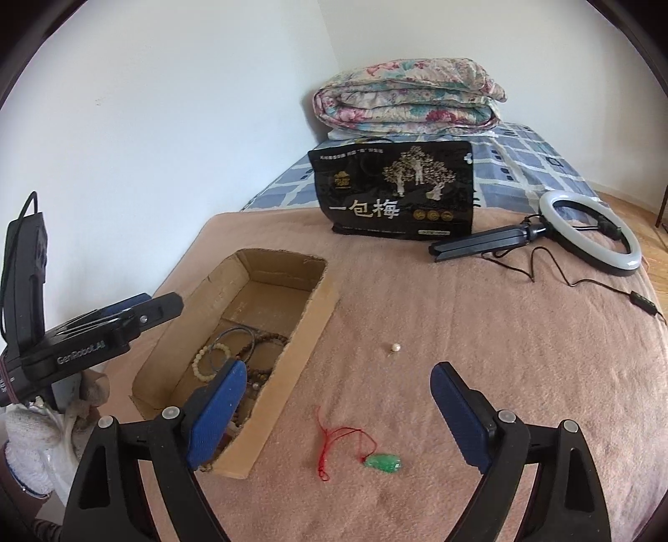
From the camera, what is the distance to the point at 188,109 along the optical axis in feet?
1.426

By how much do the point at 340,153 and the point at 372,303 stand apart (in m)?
0.215

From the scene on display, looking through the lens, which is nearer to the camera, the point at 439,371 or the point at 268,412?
the point at 439,371

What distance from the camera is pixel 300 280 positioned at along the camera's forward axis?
34.1 centimetres

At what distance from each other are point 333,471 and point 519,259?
356mm

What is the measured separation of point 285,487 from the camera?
0.184 metres

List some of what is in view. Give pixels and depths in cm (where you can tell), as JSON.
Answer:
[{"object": "red cord", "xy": [324, 452]}, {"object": "folded floral quilt", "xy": [408, 100], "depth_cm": 73.5}, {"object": "box", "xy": [317, 317], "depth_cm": 27.5}, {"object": "small pearl stud", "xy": [393, 346], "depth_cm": 26.2}]

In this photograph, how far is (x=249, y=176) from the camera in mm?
685

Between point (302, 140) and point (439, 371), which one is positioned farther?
point (302, 140)

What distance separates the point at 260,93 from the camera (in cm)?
63.0

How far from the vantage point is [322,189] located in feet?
1.243

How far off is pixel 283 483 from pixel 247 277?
0.298 m

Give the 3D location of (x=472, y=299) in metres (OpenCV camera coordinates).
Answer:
(0.166, 0.012, 0.281)

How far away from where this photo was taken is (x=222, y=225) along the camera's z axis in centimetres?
55.1

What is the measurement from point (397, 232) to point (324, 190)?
131mm

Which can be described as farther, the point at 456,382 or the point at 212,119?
the point at 212,119

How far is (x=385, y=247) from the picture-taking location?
1.249ft

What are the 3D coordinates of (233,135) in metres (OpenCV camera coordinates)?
(-0.291, -0.439, 0.593)
